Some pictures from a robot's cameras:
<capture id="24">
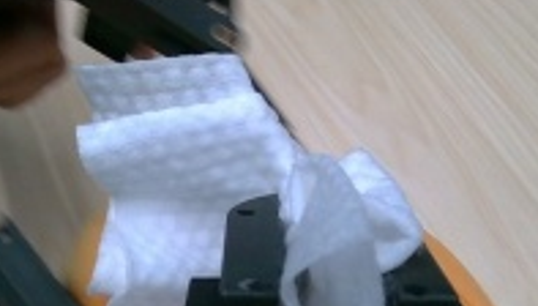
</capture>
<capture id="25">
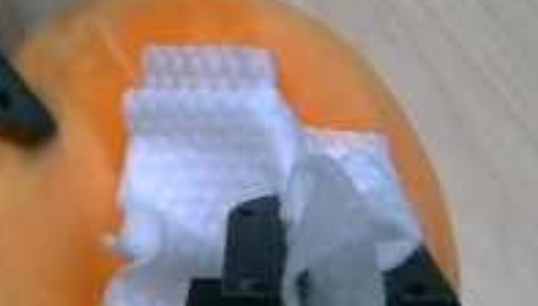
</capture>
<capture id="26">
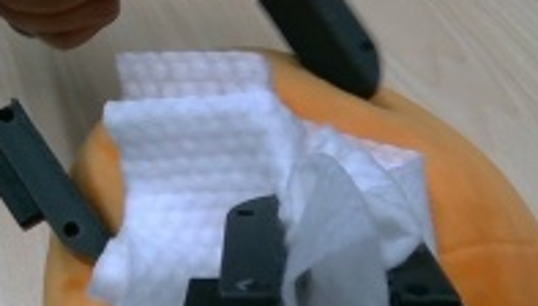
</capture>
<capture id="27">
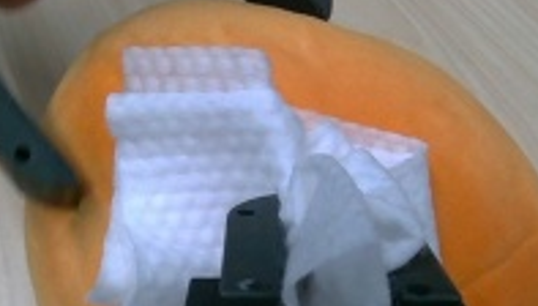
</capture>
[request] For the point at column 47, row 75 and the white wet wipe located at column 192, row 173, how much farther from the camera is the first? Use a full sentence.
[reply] The point at column 47, row 75 is more remote from the camera than the white wet wipe located at column 192, row 173 by 0.165 m.
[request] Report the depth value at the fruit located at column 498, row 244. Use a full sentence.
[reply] In this image, the depth of the fruit located at column 498, row 244 is roughly 0.108 m.
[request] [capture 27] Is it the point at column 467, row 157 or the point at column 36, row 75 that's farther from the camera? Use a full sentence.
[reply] Seen from the camera, of the point at column 467, row 157 and the point at column 36, row 75 the further one is the point at column 36, row 75.
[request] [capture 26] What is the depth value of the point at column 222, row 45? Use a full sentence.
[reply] The z-distance from the camera to the point at column 222, row 45 is 0.298 m.
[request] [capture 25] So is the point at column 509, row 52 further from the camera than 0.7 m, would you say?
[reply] Nope.
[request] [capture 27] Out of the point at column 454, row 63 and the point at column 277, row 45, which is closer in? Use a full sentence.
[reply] The point at column 454, row 63 and the point at column 277, row 45 differ in depth, and the closer of them is the point at column 277, row 45.
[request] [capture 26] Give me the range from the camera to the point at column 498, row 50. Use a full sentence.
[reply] The photo places the point at column 498, row 50 at a depth of 0.292 m.
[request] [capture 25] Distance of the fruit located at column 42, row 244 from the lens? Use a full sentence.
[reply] Measured from the camera, the fruit located at column 42, row 244 is 0.104 m away.
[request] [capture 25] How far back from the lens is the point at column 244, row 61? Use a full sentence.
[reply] The camera's distance to the point at column 244, row 61 comes out to 0.116 m.
